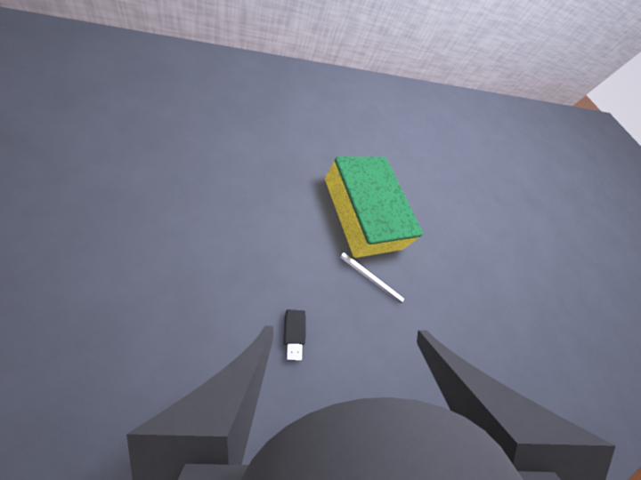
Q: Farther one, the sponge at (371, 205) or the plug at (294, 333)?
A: the sponge
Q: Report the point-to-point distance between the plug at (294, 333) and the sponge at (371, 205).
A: 150 mm
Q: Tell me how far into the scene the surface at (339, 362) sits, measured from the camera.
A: 245 mm
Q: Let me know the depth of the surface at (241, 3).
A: 440 mm
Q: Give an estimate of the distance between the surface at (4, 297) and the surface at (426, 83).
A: 661 mm
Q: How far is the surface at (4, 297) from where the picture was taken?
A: 191 mm
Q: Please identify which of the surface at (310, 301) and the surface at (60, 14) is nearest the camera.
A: the surface at (310, 301)
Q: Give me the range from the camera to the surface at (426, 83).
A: 550 mm
